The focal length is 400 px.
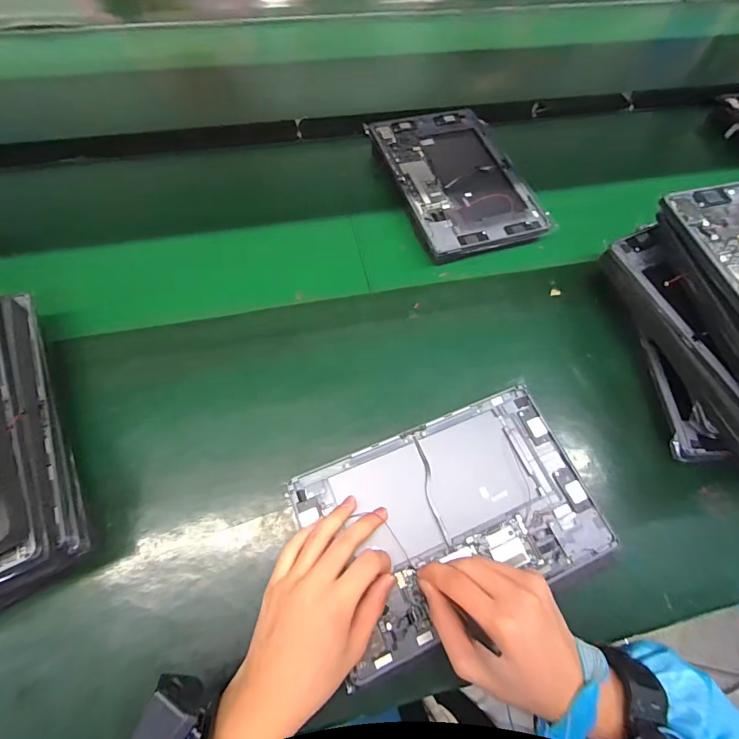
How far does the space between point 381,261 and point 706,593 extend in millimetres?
471

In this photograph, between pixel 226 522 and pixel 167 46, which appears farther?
pixel 167 46

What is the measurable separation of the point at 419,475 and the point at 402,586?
0.308 feet

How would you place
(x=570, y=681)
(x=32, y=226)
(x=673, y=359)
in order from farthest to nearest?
1. (x=32, y=226)
2. (x=673, y=359)
3. (x=570, y=681)

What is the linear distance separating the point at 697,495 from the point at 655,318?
7.19 inches

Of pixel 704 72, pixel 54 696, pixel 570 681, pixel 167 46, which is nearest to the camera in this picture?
pixel 570 681

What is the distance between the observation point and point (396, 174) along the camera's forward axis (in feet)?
1.754

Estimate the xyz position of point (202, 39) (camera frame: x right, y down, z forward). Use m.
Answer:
(-0.433, -0.853, 1.036)

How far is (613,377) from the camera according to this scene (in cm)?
45.4

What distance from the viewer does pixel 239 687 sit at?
0.274 m

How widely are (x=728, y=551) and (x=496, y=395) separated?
257mm

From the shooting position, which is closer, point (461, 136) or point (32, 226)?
point (461, 136)

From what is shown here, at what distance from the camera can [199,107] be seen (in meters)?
1.149

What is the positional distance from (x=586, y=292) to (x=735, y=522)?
27.7 cm

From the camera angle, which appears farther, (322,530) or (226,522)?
(226,522)

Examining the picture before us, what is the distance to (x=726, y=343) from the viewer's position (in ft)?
1.211

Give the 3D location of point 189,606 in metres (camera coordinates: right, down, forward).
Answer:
(-0.155, 0.205, 0.345)

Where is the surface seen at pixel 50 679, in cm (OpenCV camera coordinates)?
(-25.3, 24.7, 31.8)

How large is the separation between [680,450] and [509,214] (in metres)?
0.332

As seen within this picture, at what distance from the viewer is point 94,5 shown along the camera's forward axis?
0.810 metres

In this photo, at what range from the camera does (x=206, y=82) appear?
1119 mm

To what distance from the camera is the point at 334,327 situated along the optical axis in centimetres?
45.8

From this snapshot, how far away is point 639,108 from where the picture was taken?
74.9 centimetres
